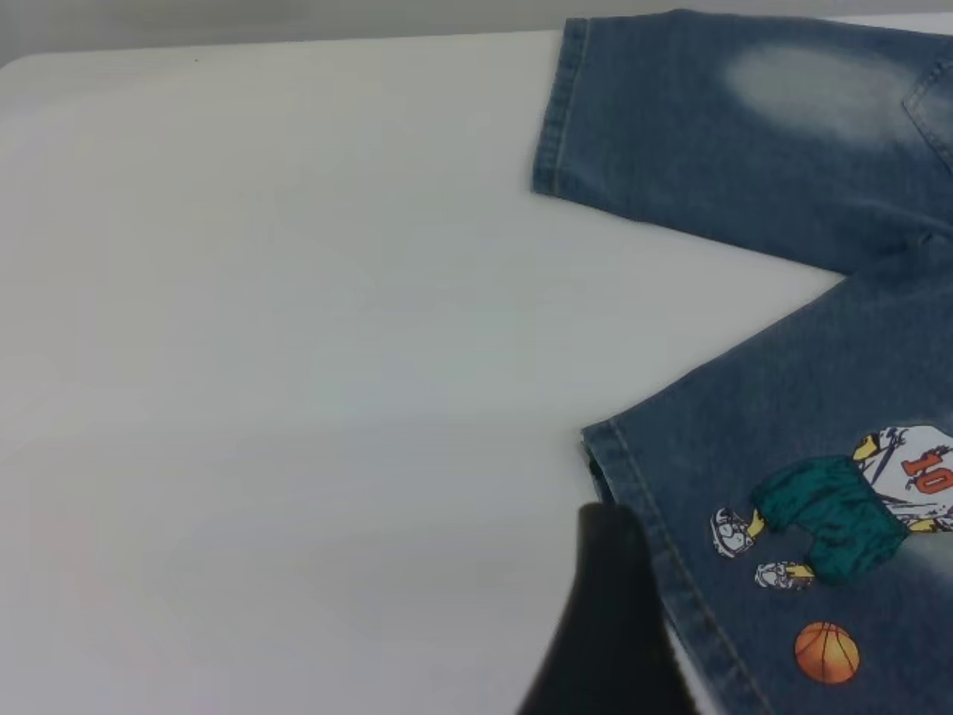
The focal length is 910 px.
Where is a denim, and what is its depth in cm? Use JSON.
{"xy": [792, 140], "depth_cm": 62.4}
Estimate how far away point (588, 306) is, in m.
0.555
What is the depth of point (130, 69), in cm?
69.6
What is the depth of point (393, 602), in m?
0.448
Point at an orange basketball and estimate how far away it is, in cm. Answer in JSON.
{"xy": [825, 651], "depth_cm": 42.7}
